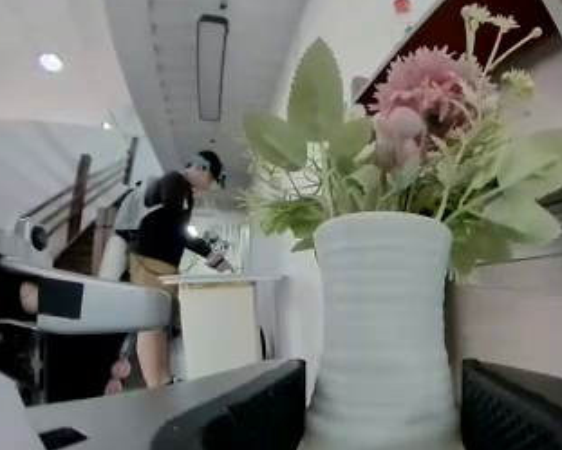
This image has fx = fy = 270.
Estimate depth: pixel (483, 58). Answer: 26.7 cm
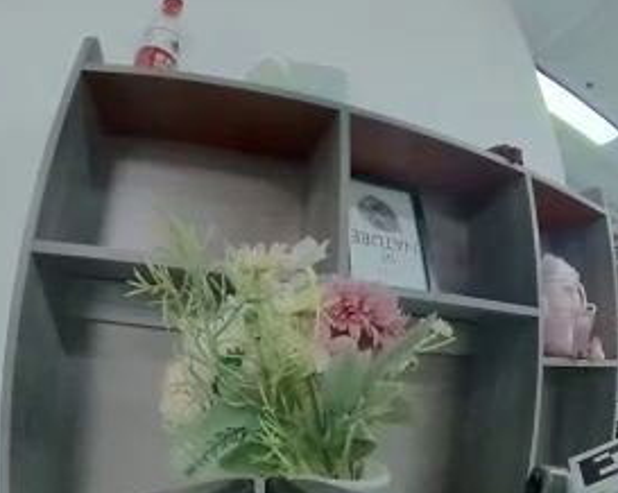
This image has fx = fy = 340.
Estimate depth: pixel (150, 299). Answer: 40.6 cm
